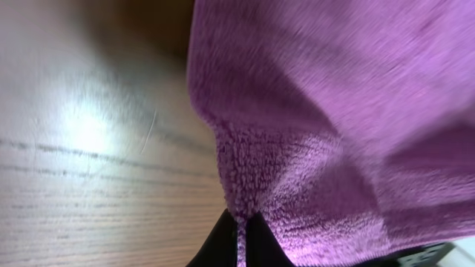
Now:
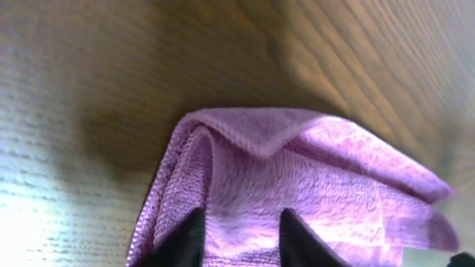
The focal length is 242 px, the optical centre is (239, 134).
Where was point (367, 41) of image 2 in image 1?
out of view
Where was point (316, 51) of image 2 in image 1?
out of view
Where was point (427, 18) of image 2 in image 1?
out of view
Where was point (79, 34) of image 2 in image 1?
out of view
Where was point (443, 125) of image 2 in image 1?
out of view
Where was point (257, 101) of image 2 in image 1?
out of view
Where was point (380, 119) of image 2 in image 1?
out of view
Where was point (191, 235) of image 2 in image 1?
on the gripper
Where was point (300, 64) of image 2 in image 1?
out of view
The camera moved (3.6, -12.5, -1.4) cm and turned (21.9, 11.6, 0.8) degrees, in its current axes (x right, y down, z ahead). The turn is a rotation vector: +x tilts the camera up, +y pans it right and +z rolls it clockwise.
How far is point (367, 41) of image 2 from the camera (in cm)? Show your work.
Match in image 1: out of view, so can't triangulate
Depth ≈ 18.0 cm
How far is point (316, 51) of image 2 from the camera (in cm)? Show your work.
Match in image 1: out of view, so can't triangulate
Depth ≈ 15.4 cm
